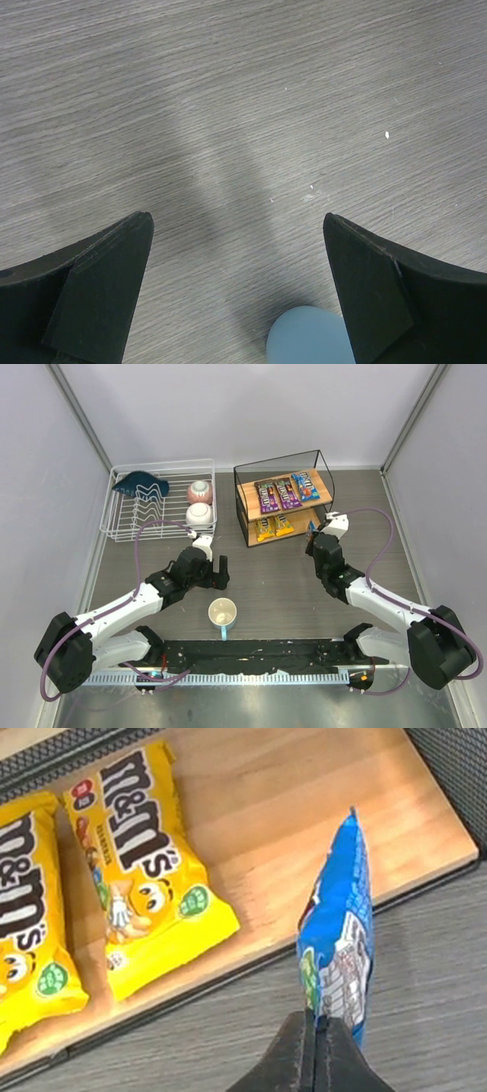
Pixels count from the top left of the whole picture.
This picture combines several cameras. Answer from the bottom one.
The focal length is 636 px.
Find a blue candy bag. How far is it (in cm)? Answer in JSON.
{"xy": [338, 934], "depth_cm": 15.6}
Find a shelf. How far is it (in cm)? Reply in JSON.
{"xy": [295, 780], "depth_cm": 31.9}
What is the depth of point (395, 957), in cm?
29.2
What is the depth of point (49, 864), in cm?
30.3
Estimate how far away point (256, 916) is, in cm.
29.5
